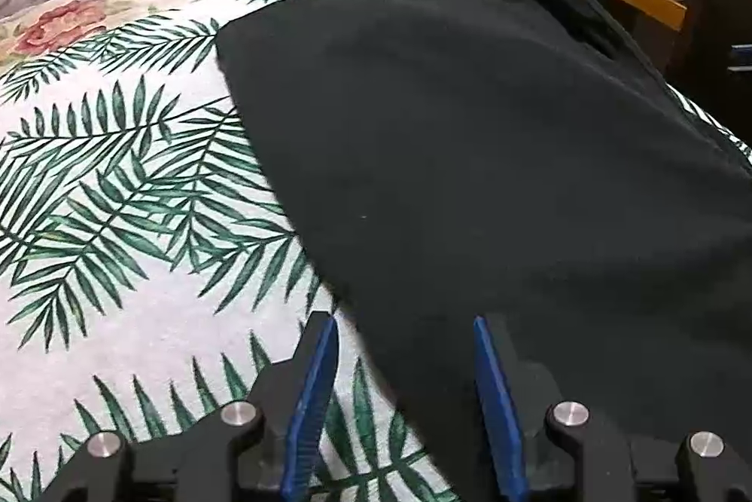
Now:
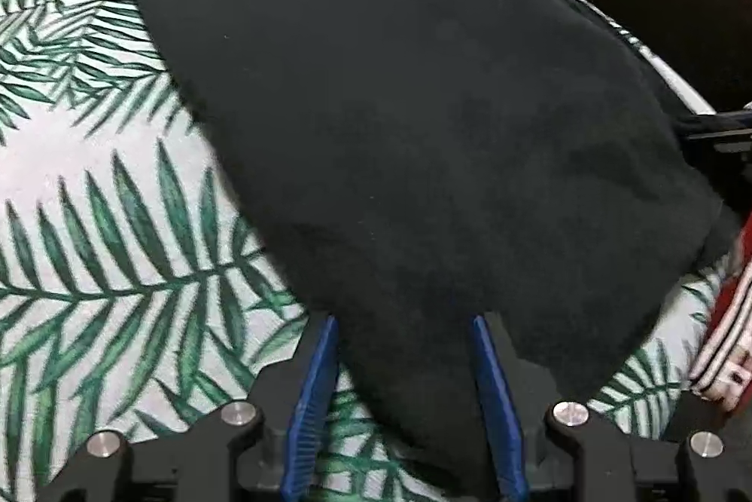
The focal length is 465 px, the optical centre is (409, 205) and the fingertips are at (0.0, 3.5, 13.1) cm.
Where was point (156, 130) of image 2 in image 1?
[296, 310]
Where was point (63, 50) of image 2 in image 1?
[176, 193]
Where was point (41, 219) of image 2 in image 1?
[176, 405]
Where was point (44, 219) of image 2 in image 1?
[179, 405]
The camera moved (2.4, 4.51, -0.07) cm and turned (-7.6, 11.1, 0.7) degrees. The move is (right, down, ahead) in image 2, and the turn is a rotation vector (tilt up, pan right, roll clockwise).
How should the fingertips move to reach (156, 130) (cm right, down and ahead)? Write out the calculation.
Same point in image 1: (296, 310)
Lens distortion: too large to triangulate
Depth: about 15.3 cm
Right of the camera: about -9.4 cm
Down from the camera: about -2.8 cm
From the fingertips = (right, down, depth) - fingertips = (-9.4, -2.8, 15.3) - (0.0, 3.5, 13.1) = (-9.4, -6.3, 2.2) cm
Between the fingers? no
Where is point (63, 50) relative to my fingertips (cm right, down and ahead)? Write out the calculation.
Same point in image 1: (176, 193)
Lens distortion: too large to triangulate
Depth: about 16.3 cm
Right of the camera: about -16.2 cm
Down from the camera: about -7.2 cm
From the fingertips = (right, down, depth) - fingertips = (-16.2, -7.2, 16.3) - (0.0, 3.5, 13.1) = (-16.2, -10.7, 3.2) cm
Between the fingers? no
